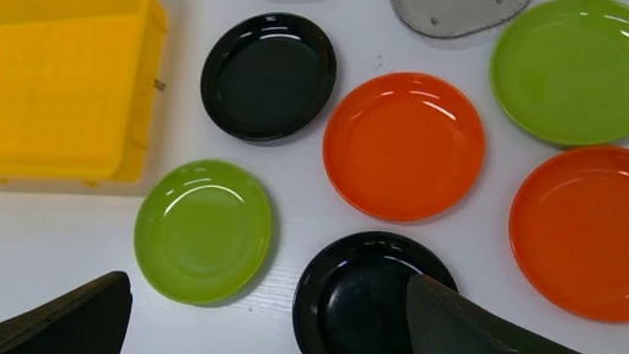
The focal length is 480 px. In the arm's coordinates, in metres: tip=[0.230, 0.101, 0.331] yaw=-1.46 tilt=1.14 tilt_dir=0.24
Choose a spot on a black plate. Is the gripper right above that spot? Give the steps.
Black plate: pixel (351, 330)
Spot straight below the gripper: (370, 327)
Offset right in the image: about -0.016 m
Offset up in the image: about -0.003 m
Image right, in the arm's axes = (cos(yaw), sin(yaw)) = (cos(-1.46), sin(-1.46)) = (0.111, -0.994)
Image up, in the arm's axes = (-sin(yaw), cos(yaw)) = (0.994, 0.111)
Move = offset right * image right + offset up * image up = -0.016 * (0.111, -0.994) + (-0.003) * (0.994, 0.111) = (-0.005, 0.016) m
New position = tip + move = (0.230, 0.101) + (-0.005, 0.016) = (0.225, 0.117) m
Length of the move = sqrt((-0.005)^2 + 0.016^2) = 0.017 m
Lined up (within 0.02 m)? 0.017 < 0.02, so yes
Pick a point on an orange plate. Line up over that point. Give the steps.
Orange plate: pixel (403, 140)
Spot straight below the gripper: (370, 327)
Offset right in the image: about 0.040 m
Offset up in the image: about 0.179 m
Image right, in the arm's axes = (cos(yaw), sin(yaw)) = (cos(-1.46), sin(-1.46)) = (0.111, -0.994)
Image up, in the arm's axes = (-sin(yaw), cos(yaw)) = (0.994, 0.111)
Move = offset right * image right + offset up * image up = 0.040 * (0.111, -0.994) + 0.179 * (0.994, 0.111) = (0.182, -0.020) m
New position = tip + move = (0.230, 0.101) + (0.182, -0.020) = (0.412, 0.081) m
Length of the move = sqrt(0.182^2 + (-0.020)^2) = 0.183 m
Already lined up (within 0.02 m)? 0.183 >= 0.02, so no
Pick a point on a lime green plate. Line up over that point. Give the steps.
Lime green plate: pixel (578, 66)
Spot straight below the gripper: (370, 327)
Offset right in the image: about 0.203 m
Offset up in the image: about 0.237 m
Image right, in the arm's axes = (cos(yaw), sin(yaw)) = (cos(-1.46), sin(-1.46)) = (0.111, -0.994)
Image up, in the arm's axes = (-sin(yaw), cos(yaw)) = (0.994, 0.111)
Move = offset right * image right + offset up * image up = 0.203 * (0.111, -0.994) + 0.237 * (0.994, 0.111) = (0.258, -0.175) m
New position = tip + move = (0.230, 0.101) + (0.258, -0.175) = (0.488, -0.074) m
Length of the move = sqrt(0.258^2 + (-0.175)^2) = 0.312 m
Already lined up (within 0.02 m)? 0.312 >= 0.02, so no
